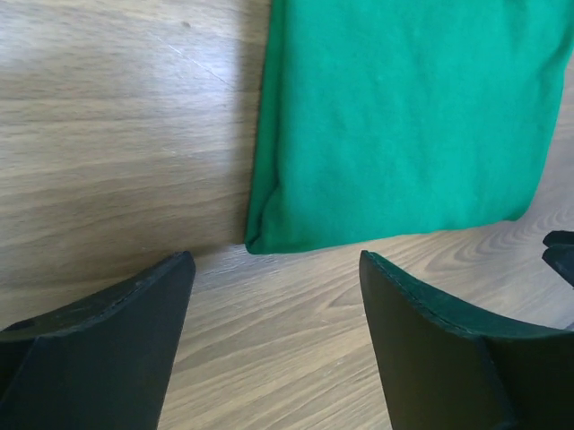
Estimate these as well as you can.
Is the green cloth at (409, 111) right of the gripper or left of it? right
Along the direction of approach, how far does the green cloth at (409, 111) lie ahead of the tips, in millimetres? 77 mm
